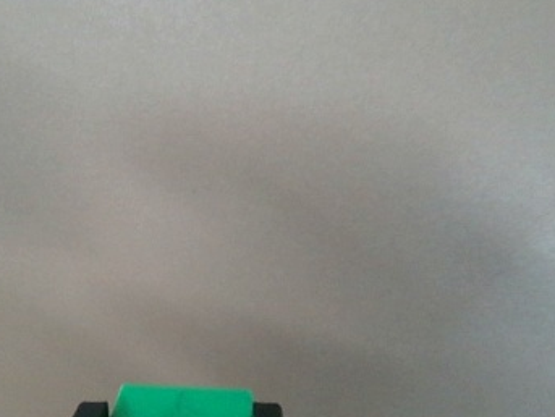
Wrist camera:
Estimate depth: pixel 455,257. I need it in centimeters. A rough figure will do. About 28cm.
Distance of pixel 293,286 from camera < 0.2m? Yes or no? no
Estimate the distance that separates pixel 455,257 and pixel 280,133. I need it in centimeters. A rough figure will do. Roughly 9cm in a straight line.
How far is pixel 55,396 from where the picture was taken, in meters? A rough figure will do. I'd say 0.29m.
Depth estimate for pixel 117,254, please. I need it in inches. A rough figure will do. 11in, roughly.
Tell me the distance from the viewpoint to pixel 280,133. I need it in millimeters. Pixel 280,133 sits about 272mm away.
